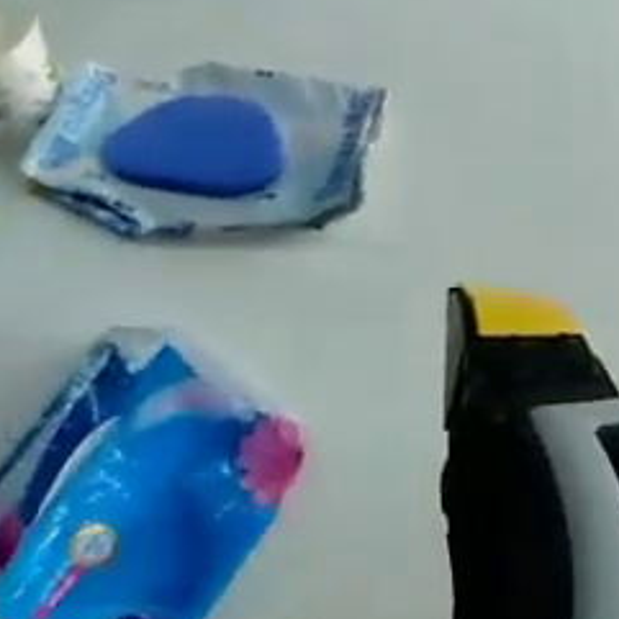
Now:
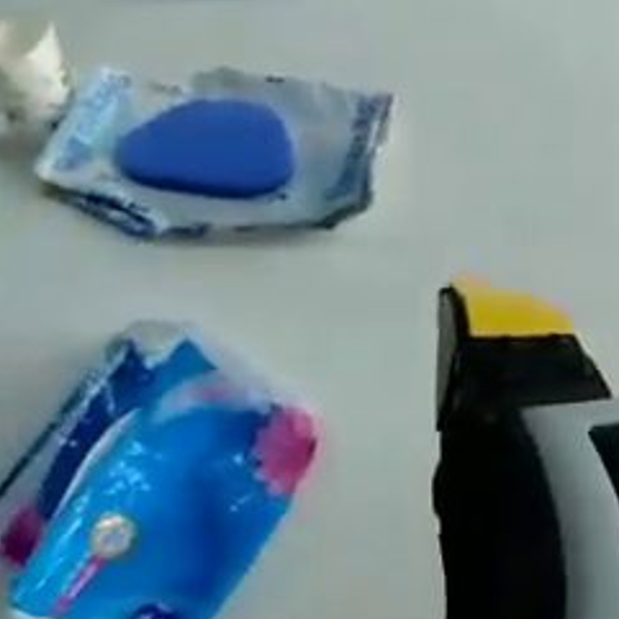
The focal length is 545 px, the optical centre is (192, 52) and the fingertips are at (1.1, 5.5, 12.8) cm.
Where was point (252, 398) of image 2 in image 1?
[235, 405]
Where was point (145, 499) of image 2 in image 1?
[125, 507]
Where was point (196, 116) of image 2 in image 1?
[184, 113]
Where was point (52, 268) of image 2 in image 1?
[38, 268]
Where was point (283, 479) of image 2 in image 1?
[269, 488]
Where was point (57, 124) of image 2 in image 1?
[44, 121]
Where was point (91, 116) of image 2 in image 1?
[78, 113]
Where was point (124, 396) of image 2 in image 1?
[107, 401]
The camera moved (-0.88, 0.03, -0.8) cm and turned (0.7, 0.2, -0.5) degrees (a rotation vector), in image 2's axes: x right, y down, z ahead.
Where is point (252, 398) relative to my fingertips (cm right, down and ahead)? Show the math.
Same point in image 1: (235, 405)
Lens distortion: too large to triangulate
Depth by eye ~ 17.9 cm
Right of the camera ~ 2.3 cm
Down from the camera ~ 13.4 cm
Offset = (right, down, depth) - fingertips = (2.3, 13.4, 17.9) - (1.1, 5.5, 12.8) = (1.2, 7.9, 5.1) cm
Would the fingertips close on that exact spot? no
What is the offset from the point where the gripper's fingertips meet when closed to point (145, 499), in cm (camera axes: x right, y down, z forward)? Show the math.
Same point in image 1: (125, 507)
Lens distortion: too large to triangulate
Depth by eye ~ 15.2 cm
Right of the camera ~ -1.8 cm
Down from the camera ~ 16.7 cm
Offset = (right, down, depth) - fingertips = (-1.8, 16.7, 15.2) - (1.1, 5.5, 12.8) = (-2.9, 11.2, 2.4) cm
Would the fingertips close on that exact spot? no
